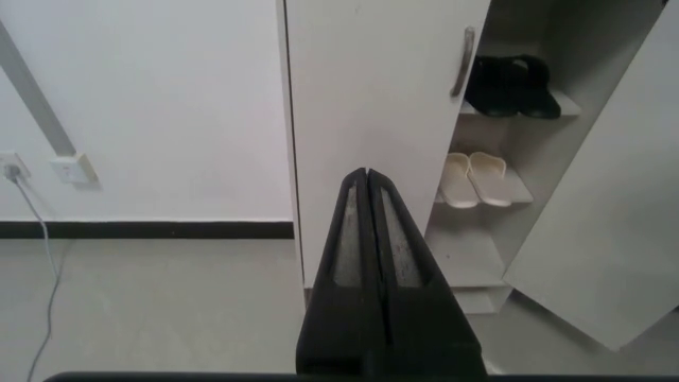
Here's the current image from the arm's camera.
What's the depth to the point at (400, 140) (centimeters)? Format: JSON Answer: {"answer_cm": 48.9}
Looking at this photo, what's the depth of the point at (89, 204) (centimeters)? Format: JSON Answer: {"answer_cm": 87.8}
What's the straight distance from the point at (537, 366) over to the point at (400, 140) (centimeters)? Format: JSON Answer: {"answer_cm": 64.3}
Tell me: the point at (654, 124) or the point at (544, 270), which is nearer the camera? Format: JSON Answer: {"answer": "point at (654, 124)"}
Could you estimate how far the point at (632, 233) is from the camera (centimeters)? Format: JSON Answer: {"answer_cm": 53.6}
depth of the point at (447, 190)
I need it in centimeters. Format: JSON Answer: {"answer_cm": 66.2}
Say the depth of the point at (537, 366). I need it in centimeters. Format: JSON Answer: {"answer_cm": 77.0}
